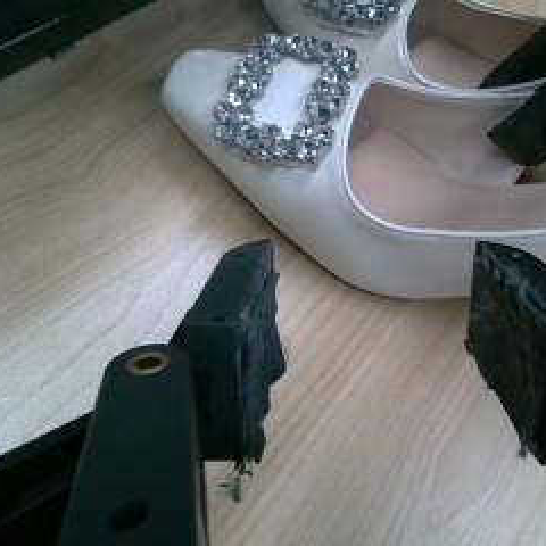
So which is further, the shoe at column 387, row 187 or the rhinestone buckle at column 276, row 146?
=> shoe
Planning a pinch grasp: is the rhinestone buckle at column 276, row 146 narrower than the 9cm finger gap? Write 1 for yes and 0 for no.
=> 1
